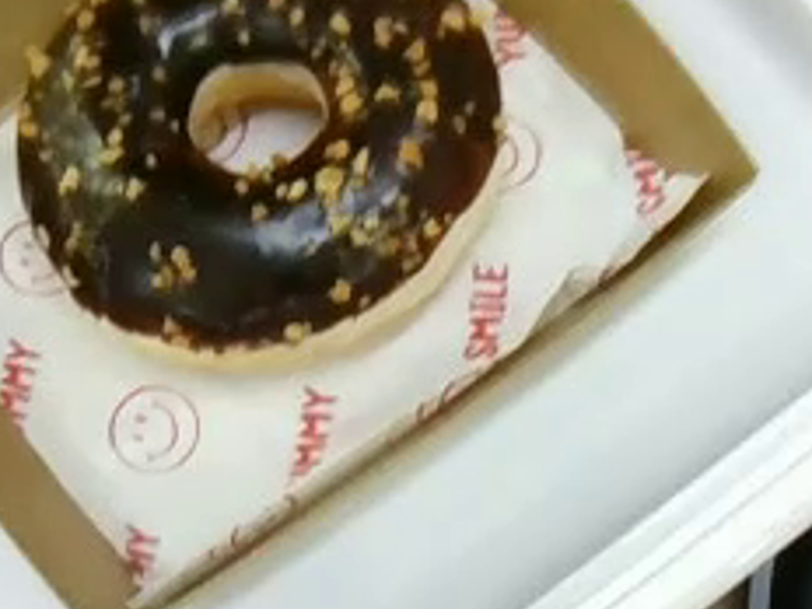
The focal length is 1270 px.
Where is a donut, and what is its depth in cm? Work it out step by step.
Pixel: (288, 257)
Edges: (28, 216), (490, 62)
Size in pixels = √((490 - 28)² + (216 - 62)²) = 487 px
True size ≈ 9.1 cm
Distance = focal length × true size / size in pixels = 1270 × 9.1 / 487 = 23.7 cm
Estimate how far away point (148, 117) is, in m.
0.23
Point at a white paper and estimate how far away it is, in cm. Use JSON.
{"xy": [180, 456], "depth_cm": 24.7}
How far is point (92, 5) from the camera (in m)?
0.23
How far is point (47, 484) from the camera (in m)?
0.25
